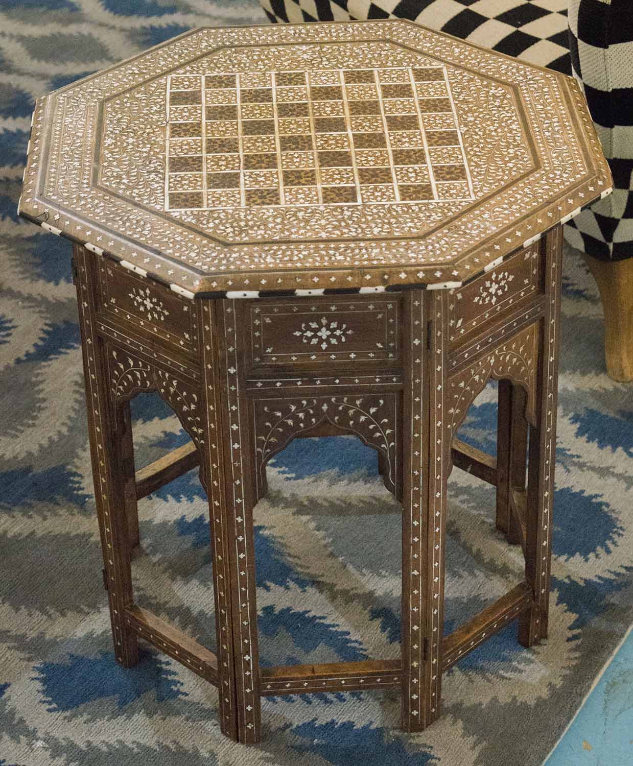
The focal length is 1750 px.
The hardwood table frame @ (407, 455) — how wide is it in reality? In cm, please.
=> 45.7 cm
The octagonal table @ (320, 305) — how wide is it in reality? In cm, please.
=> 46.2 cm
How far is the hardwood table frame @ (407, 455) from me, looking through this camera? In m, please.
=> 1.691 m
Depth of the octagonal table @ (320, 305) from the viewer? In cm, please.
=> 160.2 cm
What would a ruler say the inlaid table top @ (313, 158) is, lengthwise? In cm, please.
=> 55.4 cm
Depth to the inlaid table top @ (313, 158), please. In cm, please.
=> 169.9 cm
